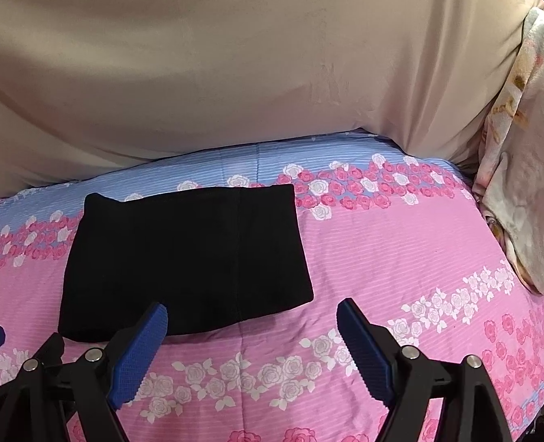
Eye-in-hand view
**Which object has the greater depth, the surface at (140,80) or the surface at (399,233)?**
surface at (399,233)

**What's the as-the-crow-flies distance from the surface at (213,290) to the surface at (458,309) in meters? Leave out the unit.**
0.370

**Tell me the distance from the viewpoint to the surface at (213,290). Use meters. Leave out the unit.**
0.255

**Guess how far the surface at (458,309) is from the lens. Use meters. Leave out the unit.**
0.295

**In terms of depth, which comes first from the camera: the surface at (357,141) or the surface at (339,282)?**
surface at (339,282)

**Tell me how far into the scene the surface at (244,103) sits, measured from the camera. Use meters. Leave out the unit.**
0.387

